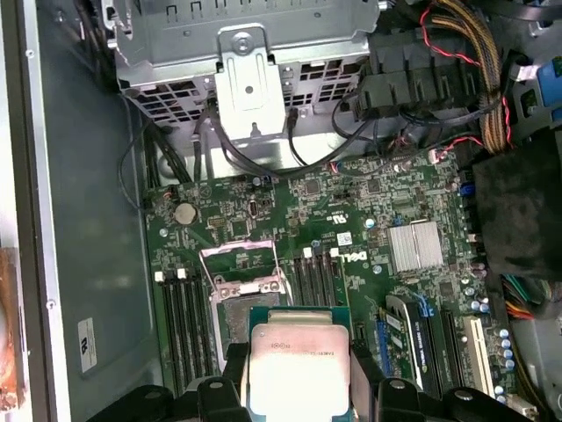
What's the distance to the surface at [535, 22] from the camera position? Roughly 24.7 cm.
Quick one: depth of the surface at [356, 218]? Roughly 33.1 cm.
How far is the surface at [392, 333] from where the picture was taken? Roughly 28.4 cm.
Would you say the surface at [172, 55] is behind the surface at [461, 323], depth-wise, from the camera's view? Nope.
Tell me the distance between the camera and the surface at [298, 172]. Roughly 32.6 cm.
